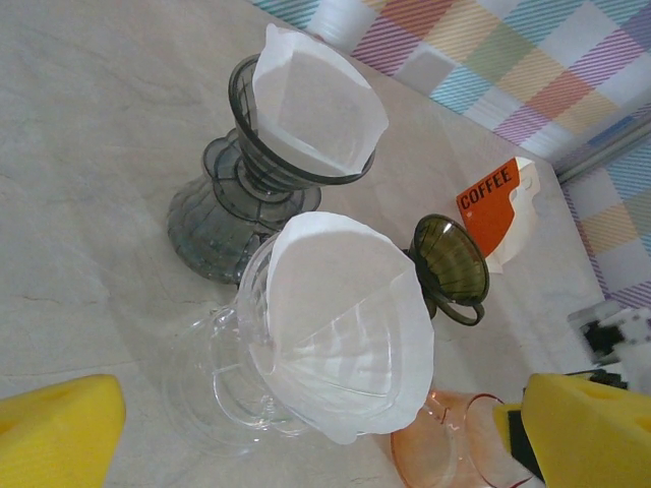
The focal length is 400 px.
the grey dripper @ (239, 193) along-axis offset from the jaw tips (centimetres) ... 21.2
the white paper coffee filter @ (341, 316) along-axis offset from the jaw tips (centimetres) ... 13.0
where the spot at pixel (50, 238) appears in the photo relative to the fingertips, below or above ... above
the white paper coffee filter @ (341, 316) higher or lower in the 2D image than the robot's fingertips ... higher
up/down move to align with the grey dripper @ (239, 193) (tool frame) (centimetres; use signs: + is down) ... +2.2
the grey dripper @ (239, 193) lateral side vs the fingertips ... left
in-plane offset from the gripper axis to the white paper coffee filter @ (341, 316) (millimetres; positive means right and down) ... (+13, +72)
